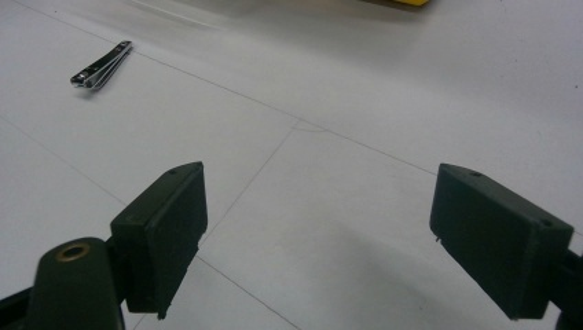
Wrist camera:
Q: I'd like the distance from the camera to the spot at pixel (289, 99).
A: Approx. 18.6 centimeters.
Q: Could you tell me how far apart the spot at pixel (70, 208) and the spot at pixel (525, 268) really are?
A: Approx. 19.0 centimeters.
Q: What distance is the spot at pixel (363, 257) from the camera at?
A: Approx. 13.0 centimeters.
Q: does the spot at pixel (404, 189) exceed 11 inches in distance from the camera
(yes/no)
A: No.
